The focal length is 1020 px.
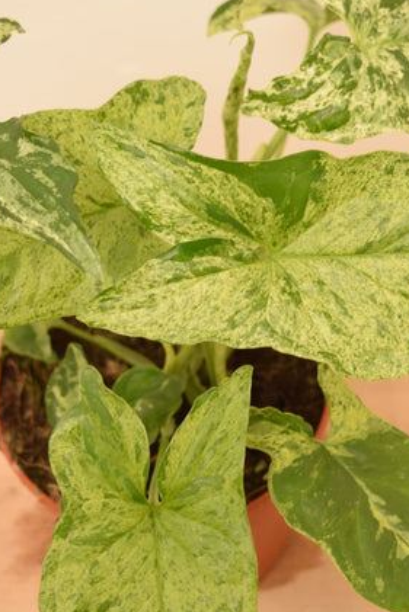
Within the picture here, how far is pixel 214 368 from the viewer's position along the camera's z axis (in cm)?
67

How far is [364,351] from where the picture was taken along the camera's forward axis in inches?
17.0

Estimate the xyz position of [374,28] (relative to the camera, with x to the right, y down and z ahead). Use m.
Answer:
(0.09, -0.14, 0.50)

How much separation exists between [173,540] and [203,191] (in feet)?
0.54

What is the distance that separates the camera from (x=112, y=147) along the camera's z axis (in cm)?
44

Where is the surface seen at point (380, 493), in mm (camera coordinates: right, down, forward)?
(94, 100, 544)

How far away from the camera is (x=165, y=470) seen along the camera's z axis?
497 millimetres

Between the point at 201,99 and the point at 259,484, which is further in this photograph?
the point at 259,484

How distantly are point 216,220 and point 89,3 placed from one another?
1.53 ft

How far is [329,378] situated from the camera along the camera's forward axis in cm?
57

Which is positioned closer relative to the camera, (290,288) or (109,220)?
(290,288)

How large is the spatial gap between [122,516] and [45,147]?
174mm

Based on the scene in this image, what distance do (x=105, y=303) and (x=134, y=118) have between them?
15 cm

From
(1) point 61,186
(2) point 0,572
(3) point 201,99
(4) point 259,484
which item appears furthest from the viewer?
(2) point 0,572

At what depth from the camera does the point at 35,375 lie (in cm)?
74

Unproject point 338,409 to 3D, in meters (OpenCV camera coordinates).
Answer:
(0.07, 0.06, 0.57)

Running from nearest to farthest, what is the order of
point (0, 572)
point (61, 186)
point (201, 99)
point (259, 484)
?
point (61, 186), point (201, 99), point (259, 484), point (0, 572)

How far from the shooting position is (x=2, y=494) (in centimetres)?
82

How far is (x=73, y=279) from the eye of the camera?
1.64ft

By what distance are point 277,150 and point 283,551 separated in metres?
0.31

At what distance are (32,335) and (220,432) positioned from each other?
25 cm

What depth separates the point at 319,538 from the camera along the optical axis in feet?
1.71

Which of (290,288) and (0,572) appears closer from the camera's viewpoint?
(290,288)
